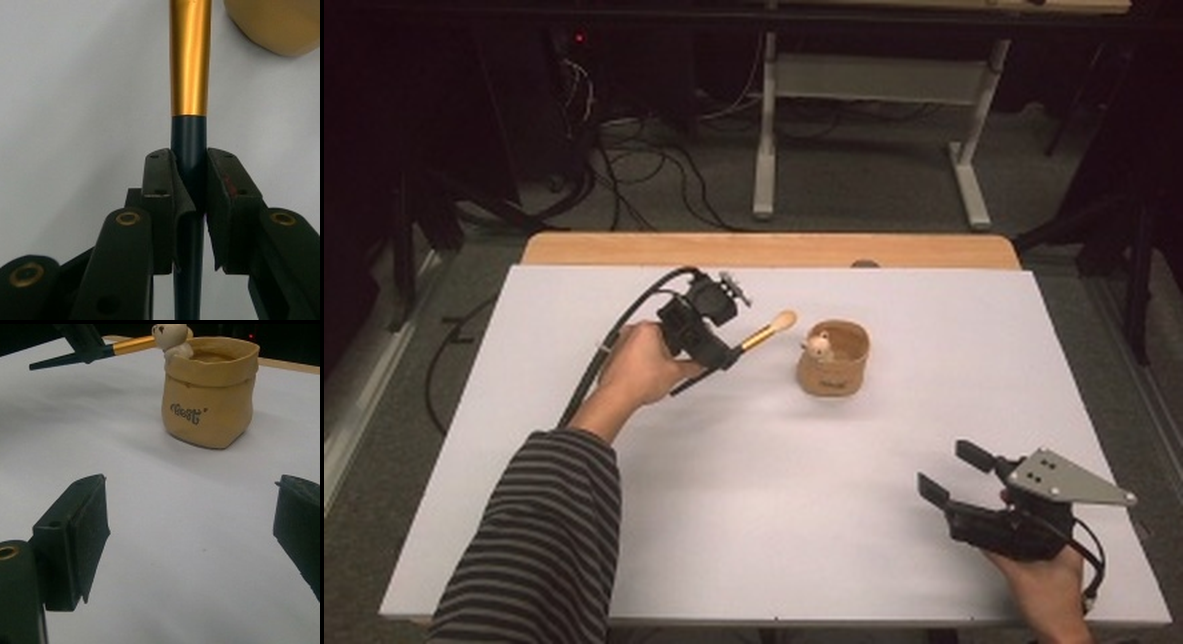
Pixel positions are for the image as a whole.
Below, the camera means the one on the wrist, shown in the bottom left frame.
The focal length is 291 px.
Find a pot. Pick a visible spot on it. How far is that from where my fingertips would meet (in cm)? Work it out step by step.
Where the fingertips would meet: at (189, 500), depth ≈ 11.2 cm
Pot: at (208, 398), depth ≈ 23.0 cm
Ahead = object depth - fingertip depth = 23.0 - 11.2 = 11.8 cm
Right of the fingertips ≈ 2.5 cm
Down from the fingertips ≈ -7.5 cm
Distance = sqrt(ahead^2 + right^2 + down^2) = sqrt(11.8^2 + 2.5^2 + (-7.5)^2) = 14.2 cm
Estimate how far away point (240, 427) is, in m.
0.257
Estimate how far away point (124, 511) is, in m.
0.208
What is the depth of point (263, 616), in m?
0.144
